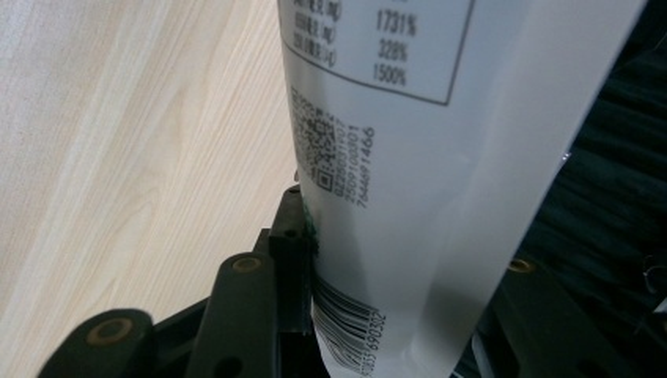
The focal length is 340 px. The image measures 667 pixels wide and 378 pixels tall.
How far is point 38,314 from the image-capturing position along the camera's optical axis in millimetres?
211

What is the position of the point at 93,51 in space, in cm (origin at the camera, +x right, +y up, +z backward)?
(-11.0, 6.3, -15.6)

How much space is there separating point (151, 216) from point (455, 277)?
0.24m

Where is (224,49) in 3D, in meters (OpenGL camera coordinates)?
(-0.071, 0.091, -0.223)

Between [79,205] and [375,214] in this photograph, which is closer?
[375,214]

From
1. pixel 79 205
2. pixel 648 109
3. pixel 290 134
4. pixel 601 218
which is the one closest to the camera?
pixel 79 205

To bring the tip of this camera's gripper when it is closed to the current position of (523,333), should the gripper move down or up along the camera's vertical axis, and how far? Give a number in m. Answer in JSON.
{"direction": "down", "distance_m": 0.018}

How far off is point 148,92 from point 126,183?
0.200ft

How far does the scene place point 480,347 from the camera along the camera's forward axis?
71 millimetres

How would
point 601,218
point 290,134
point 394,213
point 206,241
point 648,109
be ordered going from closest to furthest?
1. point 394,213
2. point 206,241
3. point 290,134
4. point 648,109
5. point 601,218

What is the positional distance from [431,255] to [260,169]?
1.029 ft

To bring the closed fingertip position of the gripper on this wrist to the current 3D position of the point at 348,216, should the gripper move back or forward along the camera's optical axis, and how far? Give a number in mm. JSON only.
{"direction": "back", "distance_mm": 46}

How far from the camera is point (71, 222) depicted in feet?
0.64

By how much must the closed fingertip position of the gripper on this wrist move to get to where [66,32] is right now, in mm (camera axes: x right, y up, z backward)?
(-121, 72, -31)

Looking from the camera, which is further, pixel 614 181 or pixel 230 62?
pixel 614 181

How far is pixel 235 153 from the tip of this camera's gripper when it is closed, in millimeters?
217

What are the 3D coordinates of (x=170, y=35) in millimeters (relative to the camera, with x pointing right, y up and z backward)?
(-88, 83, -184)

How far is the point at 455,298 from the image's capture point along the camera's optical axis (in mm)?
69

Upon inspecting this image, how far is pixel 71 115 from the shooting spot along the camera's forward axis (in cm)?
16.3

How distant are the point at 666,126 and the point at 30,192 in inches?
99.69

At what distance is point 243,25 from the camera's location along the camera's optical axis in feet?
0.74

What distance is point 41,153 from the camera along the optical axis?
16.1cm

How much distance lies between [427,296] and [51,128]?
182 millimetres

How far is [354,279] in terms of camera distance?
7.3cm

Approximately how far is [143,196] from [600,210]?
2.43 m

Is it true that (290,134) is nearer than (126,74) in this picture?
No

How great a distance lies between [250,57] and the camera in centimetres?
25.2
